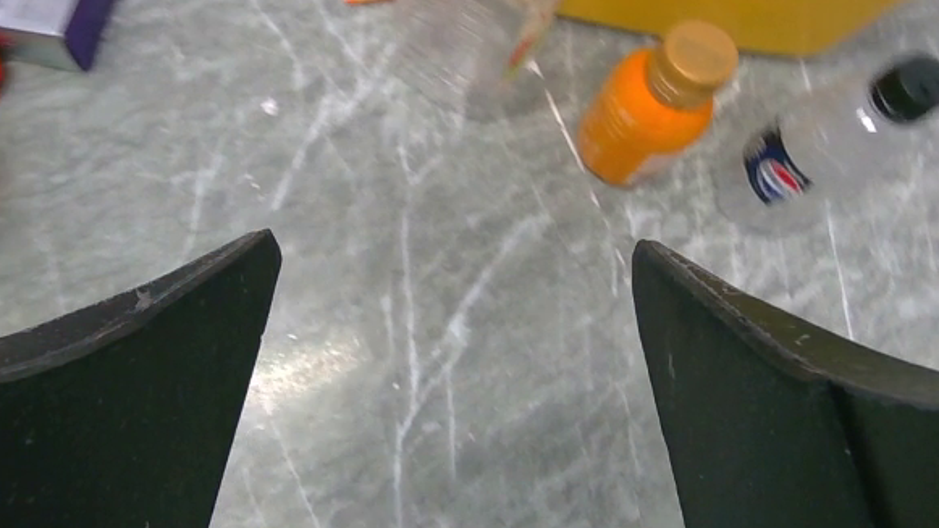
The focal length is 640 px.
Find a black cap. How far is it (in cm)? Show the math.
Pixel: (917, 83)
Endpoints: (897, 63), (928, 112)
Size in pixels = √((928 - 897)² + (112 - 63)²) = 58 px
True size ≈ 2.6 cm
Distance = focal length · true size / size in pixels = 640 · 2.6 / 58 = 28.7 cm
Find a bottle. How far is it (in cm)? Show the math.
Pixel: (650, 113)
Endpoints: (616, 71), (700, 134)
Size in pixels = √((700 - 616)² + (134 - 71)²) = 105 px
True size ≈ 5.8 cm
Distance = focal length · true size / size in pixels = 640 · 5.8 / 105 = 35.4 cm
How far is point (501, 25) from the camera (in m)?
0.324
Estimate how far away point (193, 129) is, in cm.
39.0
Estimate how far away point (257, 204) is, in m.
0.379
